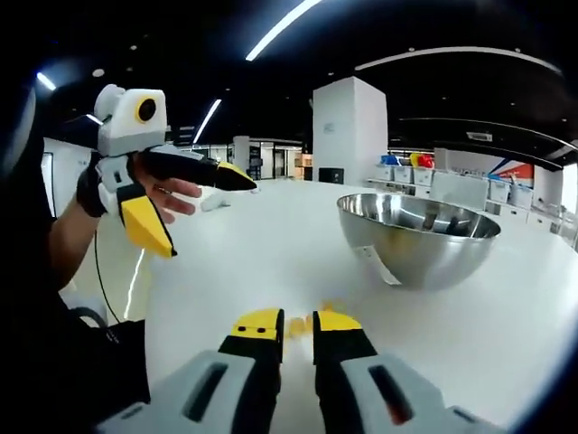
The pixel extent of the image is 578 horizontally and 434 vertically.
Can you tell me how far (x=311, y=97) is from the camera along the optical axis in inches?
142.24

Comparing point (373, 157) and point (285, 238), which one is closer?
point (285, 238)

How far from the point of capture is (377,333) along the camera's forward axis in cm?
12.8

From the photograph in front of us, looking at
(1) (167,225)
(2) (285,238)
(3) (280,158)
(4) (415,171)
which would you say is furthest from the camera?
(3) (280,158)

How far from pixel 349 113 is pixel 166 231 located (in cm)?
320.9

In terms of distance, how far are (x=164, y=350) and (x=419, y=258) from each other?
207 millimetres

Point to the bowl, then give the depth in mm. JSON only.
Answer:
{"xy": [419, 240], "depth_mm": 108}

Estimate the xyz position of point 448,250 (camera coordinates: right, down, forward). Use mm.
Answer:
(105, 22, 100)

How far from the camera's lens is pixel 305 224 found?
1.401 feet

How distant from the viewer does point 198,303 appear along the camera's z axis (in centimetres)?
16.1

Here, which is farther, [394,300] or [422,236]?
[394,300]

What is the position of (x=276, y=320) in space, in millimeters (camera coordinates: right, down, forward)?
(-10, 52, 87)

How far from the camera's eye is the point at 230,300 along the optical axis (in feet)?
0.565

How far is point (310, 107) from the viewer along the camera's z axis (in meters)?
3.902

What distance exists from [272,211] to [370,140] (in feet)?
9.611

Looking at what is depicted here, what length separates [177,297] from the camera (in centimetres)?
16.4

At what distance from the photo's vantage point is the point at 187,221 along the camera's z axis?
0.442 metres

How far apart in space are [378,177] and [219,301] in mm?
2859
